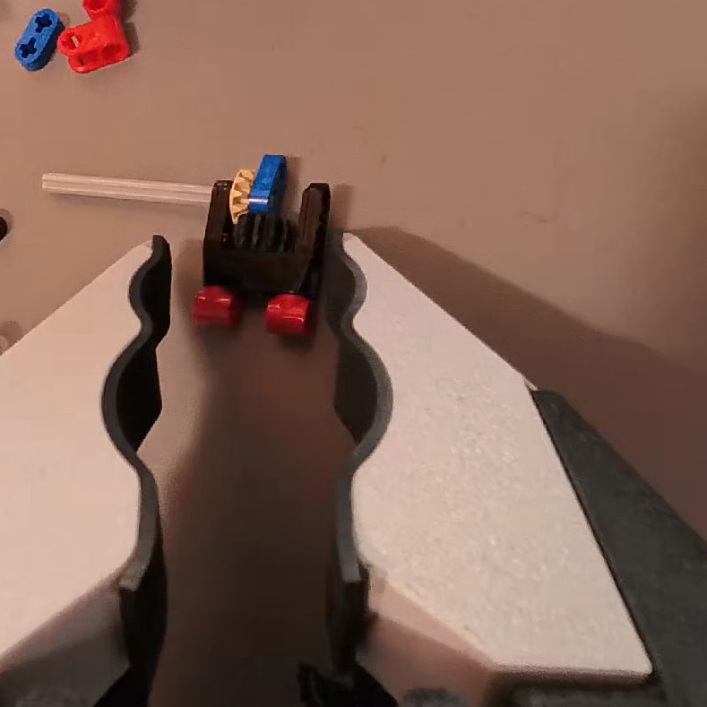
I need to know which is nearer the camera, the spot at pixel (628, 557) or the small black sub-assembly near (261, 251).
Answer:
spot at pixel (628, 557)
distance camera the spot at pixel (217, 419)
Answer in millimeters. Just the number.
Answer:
149
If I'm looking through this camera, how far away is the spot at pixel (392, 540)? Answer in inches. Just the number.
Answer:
3.0
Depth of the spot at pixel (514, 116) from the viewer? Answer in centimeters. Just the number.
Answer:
15.9
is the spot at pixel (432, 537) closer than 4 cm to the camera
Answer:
no
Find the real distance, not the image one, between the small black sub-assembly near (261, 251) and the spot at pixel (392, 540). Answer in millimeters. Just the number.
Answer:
83
